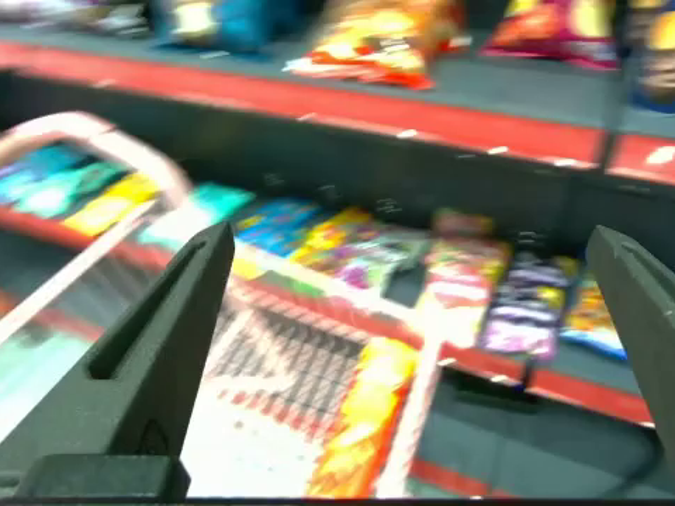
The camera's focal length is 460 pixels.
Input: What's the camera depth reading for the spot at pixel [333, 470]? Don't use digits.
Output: Forty-seven centimetres
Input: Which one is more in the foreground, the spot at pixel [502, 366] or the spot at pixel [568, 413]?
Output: The spot at pixel [502, 366]
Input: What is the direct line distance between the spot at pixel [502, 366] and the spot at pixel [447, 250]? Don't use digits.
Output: Twenty-three centimetres
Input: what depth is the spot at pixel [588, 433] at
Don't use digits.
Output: Ninety-eight centimetres
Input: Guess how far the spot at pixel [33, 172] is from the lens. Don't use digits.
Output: One hundred fourteen centimetres
